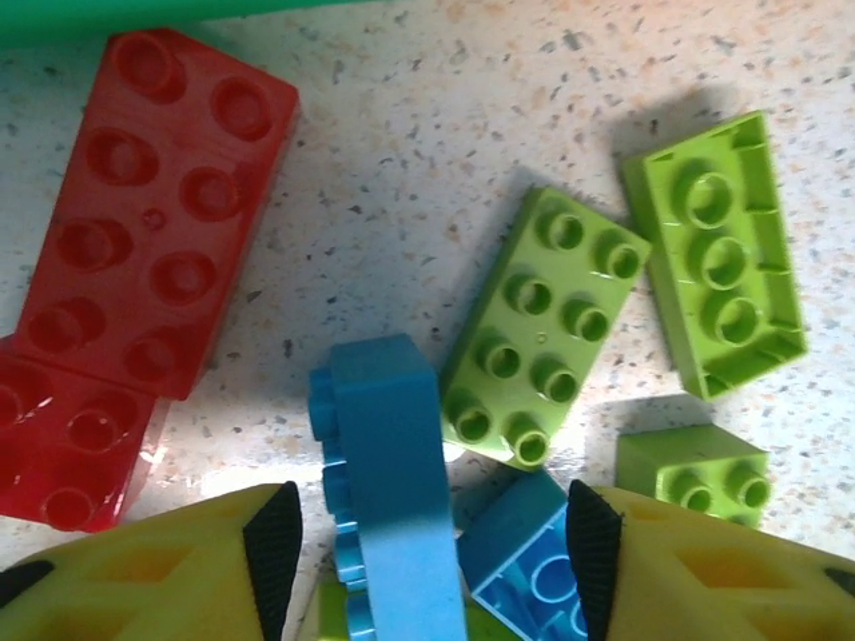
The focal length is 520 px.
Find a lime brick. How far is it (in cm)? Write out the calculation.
Position in the image: (541, 326)
Edge pixels: (479, 451), (595, 209)
Size in pixels = sqrt((595 - 479)^2 + (451 - 209)^2) = 268 px
True size: about 6.3 cm
Distance = focal length * true size / size in pixels = 520 * 6.3 / 268 = 12.2 cm
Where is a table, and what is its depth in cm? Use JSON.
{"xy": [401, 122], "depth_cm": 11.6}
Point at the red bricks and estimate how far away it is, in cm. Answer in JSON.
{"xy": [154, 214], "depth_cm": 9.2}
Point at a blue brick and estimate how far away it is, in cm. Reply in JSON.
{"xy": [386, 454], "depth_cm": 9.7}
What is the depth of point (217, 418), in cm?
12.1
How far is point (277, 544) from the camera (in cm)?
8.2
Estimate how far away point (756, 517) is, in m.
0.134
